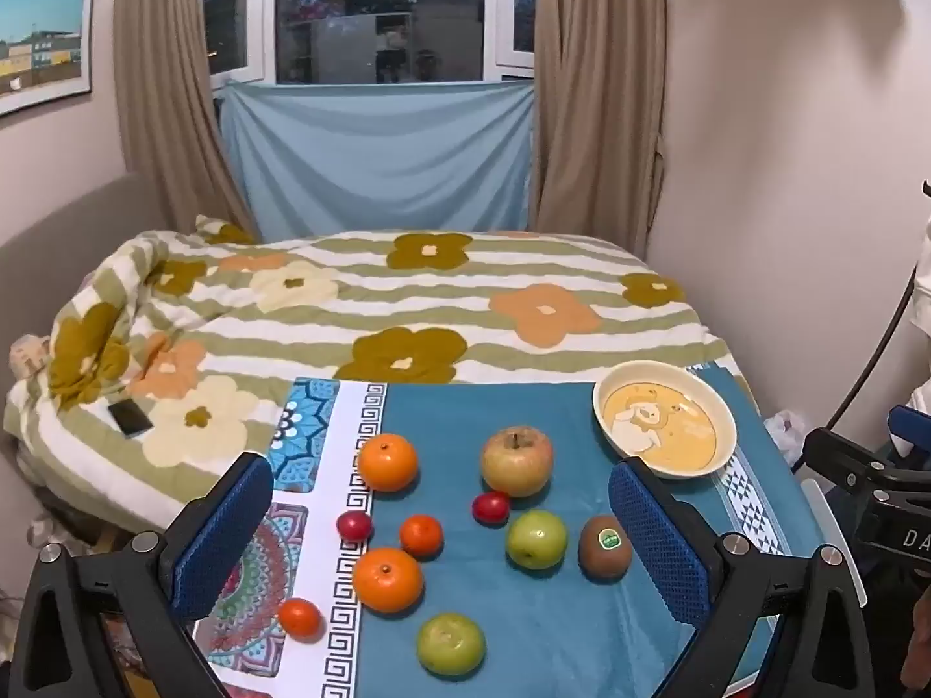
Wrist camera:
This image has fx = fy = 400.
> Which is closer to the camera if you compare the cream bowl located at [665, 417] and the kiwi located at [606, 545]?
Of the cream bowl located at [665, 417] and the kiwi located at [606, 545], the shallower in depth is the kiwi.
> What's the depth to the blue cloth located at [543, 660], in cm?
From the lens, the blue cloth located at [543, 660] is about 24.2 cm away.
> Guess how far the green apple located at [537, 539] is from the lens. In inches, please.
The depth of the green apple located at [537, 539] is 11.7 in.
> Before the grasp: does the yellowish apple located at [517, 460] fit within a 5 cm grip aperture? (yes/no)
no
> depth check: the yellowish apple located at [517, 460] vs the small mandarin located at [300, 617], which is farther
Of the yellowish apple located at [517, 460] and the small mandarin located at [300, 617], the more distant from the viewpoint is the yellowish apple.
